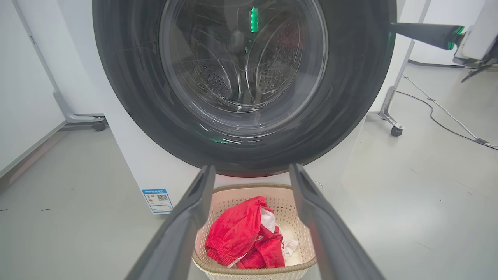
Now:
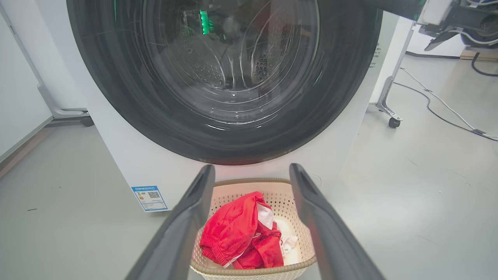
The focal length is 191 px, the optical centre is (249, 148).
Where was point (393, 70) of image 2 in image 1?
[396, 79]
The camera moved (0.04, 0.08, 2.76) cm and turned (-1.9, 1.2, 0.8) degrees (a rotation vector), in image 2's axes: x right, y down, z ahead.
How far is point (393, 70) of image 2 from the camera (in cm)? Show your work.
In image 1: (396, 79)
Lens distortion: small
Without the rotation = (396, 79) rotated by (1.9, -1.2, -0.8) degrees = (391, 71)
Parallax in x = 391 - 393 = -2 px, too small to triangulate
Depth by eye: about 99.3 cm
